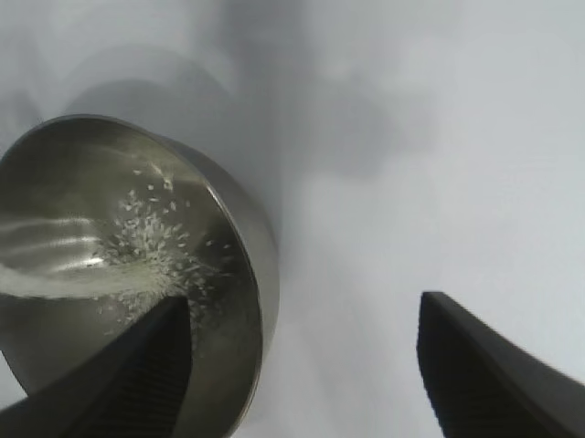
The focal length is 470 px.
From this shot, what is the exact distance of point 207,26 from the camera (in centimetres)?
31.2

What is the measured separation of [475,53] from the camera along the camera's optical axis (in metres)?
0.261

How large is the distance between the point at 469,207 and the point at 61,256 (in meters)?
0.268

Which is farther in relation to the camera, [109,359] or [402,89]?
[402,89]

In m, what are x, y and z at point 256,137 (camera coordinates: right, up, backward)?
(-0.025, 0.047, -0.309)

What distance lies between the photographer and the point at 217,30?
12.21 inches

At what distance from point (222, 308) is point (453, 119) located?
19.5 cm

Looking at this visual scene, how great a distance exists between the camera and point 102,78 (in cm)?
34.3

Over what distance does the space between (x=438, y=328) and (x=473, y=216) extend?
0.590 feet

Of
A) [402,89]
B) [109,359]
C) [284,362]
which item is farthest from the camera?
[284,362]

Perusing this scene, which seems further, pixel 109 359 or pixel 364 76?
pixel 364 76

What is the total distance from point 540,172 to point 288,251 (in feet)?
0.510

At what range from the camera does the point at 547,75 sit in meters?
0.251

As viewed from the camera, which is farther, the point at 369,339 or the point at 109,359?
the point at 369,339

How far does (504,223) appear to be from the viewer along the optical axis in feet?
0.870

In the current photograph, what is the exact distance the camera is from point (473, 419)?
0.091m

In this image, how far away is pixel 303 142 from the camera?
0.979 feet

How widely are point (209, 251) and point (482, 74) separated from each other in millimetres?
206

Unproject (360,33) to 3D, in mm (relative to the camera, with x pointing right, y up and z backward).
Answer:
(39, 104, -280)

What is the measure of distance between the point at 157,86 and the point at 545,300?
0.280m

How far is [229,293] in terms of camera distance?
32.6 centimetres

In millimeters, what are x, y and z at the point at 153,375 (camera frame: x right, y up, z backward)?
(-28, -33, -94)

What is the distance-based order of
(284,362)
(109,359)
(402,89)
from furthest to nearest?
(284,362) → (402,89) → (109,359)
